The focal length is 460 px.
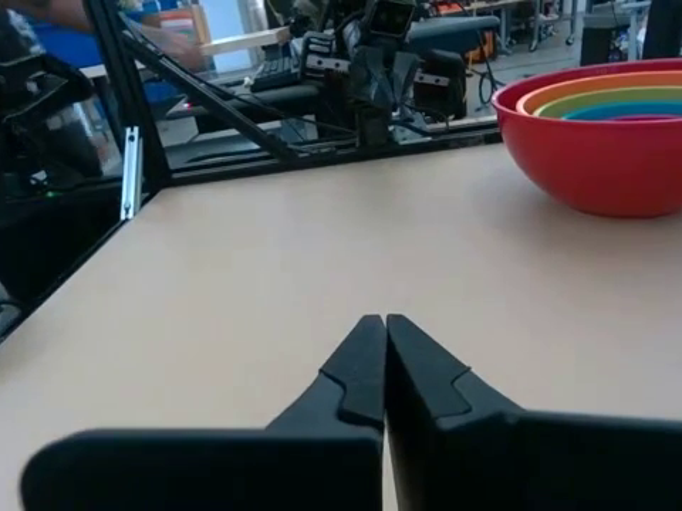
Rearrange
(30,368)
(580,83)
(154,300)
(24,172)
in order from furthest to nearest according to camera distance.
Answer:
(24,172), (580,83), (154,300), (30,368)

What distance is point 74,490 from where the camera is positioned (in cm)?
3.5

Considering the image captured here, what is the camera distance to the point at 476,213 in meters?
0.517

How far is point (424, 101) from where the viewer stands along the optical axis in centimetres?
57.7

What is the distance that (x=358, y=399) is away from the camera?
0.065 metres

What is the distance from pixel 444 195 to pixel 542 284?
21.9cm

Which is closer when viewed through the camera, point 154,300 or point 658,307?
point 658,307

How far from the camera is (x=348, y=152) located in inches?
29.07

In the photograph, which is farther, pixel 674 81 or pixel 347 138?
pixel 347 138

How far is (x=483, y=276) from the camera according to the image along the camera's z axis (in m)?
0.409

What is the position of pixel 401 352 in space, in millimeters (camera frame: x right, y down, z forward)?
(11, 17, 82)

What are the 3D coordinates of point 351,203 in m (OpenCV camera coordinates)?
(0.013, -0.066, 0.593)

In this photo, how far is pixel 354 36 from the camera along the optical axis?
550 mm

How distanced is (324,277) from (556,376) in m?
0.220

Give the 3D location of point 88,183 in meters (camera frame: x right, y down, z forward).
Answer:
(-0.424, -0.120, 0.755)

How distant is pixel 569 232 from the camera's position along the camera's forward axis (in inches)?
17.88

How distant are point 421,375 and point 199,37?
2352mm

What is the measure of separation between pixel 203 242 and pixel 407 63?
31.8 cm

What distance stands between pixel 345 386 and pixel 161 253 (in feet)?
1.725

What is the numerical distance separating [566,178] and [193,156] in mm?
626

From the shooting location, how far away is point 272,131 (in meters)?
0.777

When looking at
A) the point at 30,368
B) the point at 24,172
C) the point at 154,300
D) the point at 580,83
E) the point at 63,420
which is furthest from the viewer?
the point at 24,172

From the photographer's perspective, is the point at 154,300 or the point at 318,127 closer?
the point at 154,300
